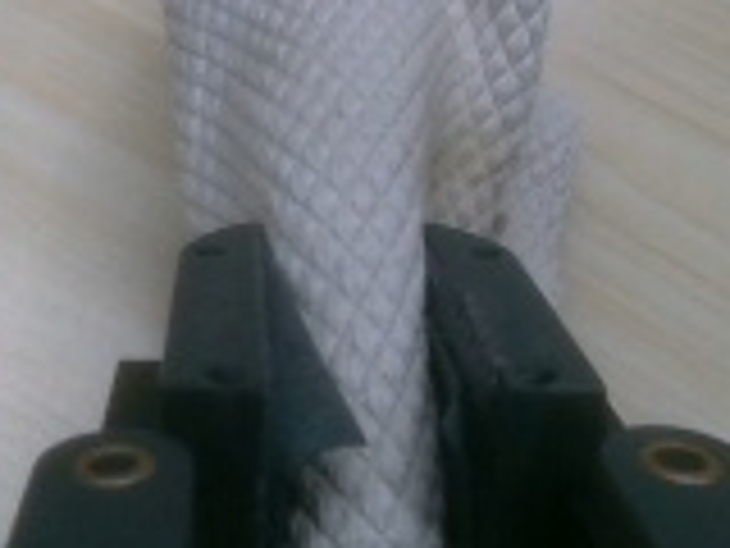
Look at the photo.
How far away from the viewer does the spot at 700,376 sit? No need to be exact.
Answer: 155 millimeters
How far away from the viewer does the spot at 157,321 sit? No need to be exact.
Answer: 137 millimeters
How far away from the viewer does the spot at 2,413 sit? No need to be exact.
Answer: 126 millimeters
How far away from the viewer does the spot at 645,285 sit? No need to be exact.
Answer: 160 millimeters
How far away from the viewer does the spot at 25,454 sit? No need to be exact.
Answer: 124 millimeters
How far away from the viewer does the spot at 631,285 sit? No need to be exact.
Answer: 160 millimeters
